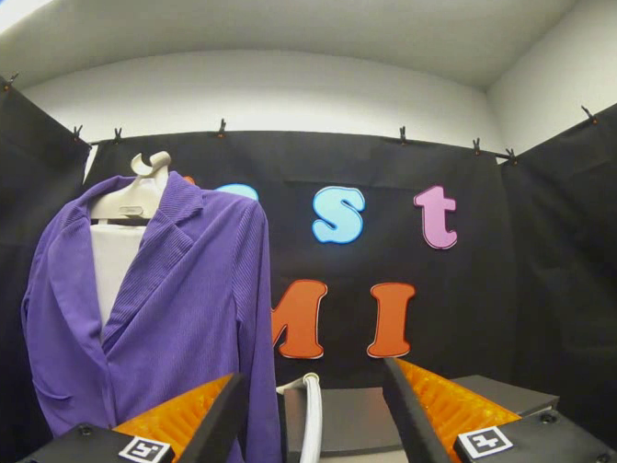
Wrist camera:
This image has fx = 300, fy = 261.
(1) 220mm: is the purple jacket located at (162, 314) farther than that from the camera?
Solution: Yes
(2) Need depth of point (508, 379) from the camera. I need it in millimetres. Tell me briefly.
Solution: Point (508, 379) appears at a camera distance of 909mm.
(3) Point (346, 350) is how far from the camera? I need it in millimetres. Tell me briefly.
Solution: Point (346, 350) lies at roughly 983mm from the camera.
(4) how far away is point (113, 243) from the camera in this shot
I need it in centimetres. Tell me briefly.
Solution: From the viewpoint of this photo, point (113, 243) is 40.1cm away.
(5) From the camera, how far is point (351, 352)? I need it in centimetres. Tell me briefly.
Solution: Point (351, 352) lies at roughly 98.2cm from the camera.
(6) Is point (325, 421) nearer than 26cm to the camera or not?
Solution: No
